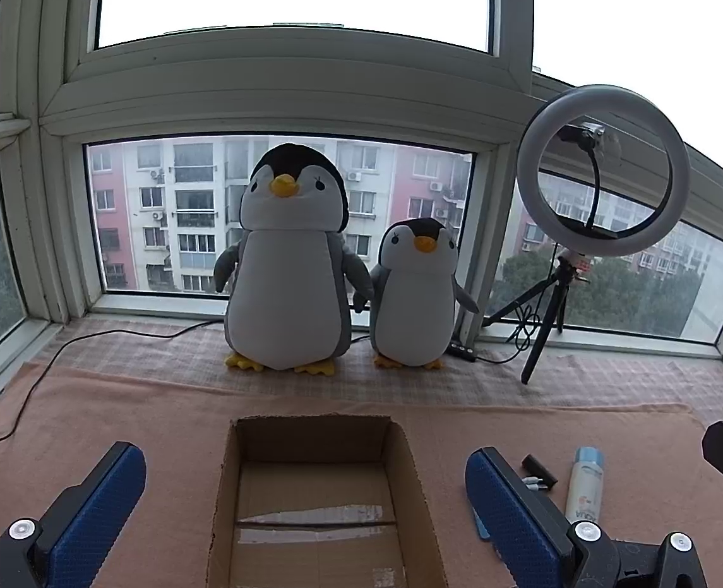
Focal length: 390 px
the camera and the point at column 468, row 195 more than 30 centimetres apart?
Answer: yes
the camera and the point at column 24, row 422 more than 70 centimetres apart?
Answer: no
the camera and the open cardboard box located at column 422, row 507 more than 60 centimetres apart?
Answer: no
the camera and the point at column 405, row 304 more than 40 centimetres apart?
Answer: yes
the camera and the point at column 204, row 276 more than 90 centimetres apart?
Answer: no
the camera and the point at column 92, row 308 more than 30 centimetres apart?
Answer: yes
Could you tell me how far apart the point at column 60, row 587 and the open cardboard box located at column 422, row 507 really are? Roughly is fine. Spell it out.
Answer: thirty centimetres
